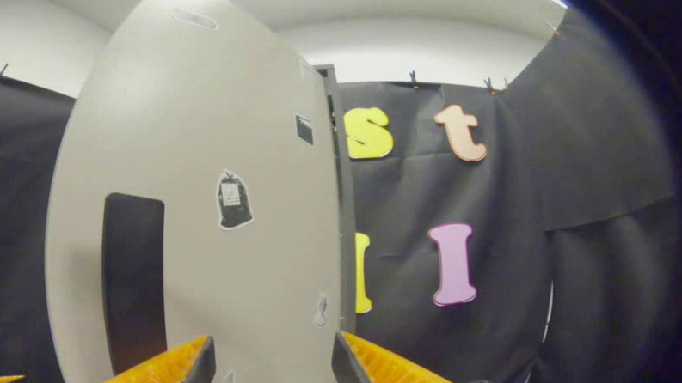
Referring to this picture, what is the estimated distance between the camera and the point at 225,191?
21.4 cm

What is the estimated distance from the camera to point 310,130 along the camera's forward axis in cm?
38.5

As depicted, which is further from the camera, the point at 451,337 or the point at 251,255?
the point at 451,337

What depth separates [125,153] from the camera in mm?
134

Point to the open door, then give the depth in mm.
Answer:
[221,276], 190 mm

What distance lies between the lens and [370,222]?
0.87m

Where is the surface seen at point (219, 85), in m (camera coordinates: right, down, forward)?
(-0.109, -0.124, 0.235)

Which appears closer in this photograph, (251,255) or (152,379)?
(152,379)

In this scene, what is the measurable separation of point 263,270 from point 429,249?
71.0 cm

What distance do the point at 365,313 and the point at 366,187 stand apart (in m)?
0.46

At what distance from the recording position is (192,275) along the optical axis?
164mm

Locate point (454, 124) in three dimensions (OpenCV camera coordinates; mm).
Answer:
(454, -300, 984)

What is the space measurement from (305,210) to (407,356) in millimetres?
726

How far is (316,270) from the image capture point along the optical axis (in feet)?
1.06

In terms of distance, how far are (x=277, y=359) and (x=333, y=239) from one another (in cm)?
19.9

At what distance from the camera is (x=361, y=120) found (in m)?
1.01

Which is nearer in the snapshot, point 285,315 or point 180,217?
point 180,217

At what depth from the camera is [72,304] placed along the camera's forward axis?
78 millimetres
